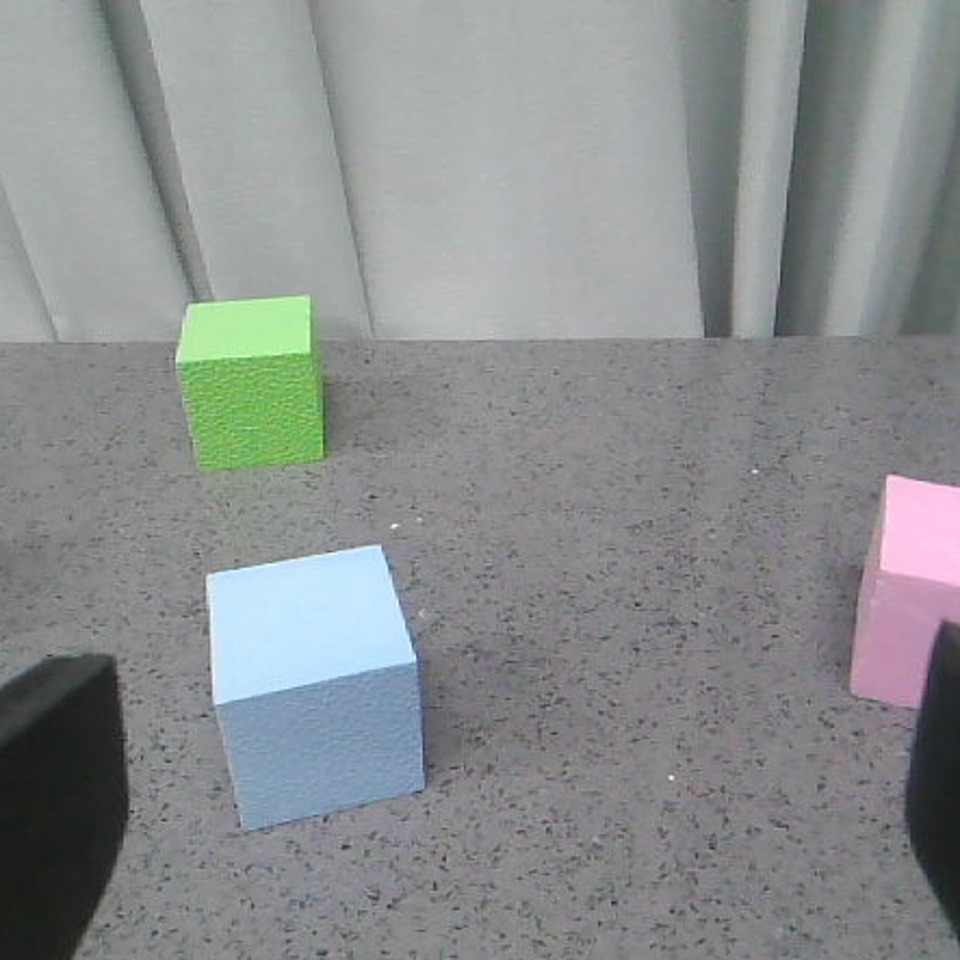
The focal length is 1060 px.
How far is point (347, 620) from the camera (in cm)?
33.9
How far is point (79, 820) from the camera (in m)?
0.09
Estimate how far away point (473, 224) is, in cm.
60.1
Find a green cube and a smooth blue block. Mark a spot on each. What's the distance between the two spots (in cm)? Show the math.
Green cube: at (248, 352), depth ~ 49.0 cm
Smooth blue block: at (317, 672), depth ~ 32.0 cm
Gap in the image plane ~ 13.2 cm
Depth gap = 49.0 - 32.0 = 17.0 cm
Straight-line distance = sqrt(gap in the image plane**2 + depth gap**2) = sqrt(13.2**2 + 17.0**2) = 21.5 cm
